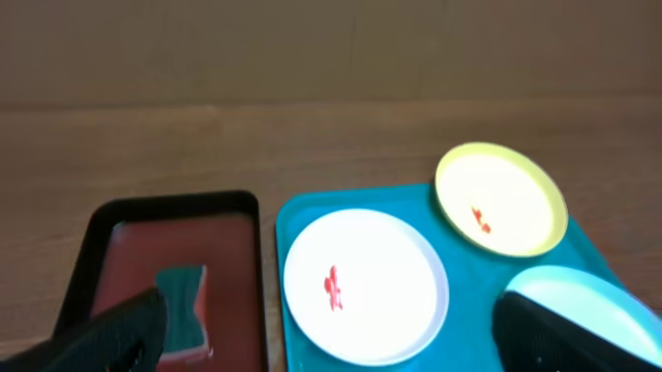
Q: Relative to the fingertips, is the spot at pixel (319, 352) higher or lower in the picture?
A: Lower
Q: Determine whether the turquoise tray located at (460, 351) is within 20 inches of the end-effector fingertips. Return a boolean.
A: True
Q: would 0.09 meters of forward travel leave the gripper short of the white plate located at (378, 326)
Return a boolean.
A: True
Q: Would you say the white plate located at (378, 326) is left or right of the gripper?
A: Right
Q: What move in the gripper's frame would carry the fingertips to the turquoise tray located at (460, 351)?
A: 5.4 inches right, 9.5 inches down, 6.7 inches forward
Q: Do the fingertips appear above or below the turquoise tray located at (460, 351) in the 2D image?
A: Above
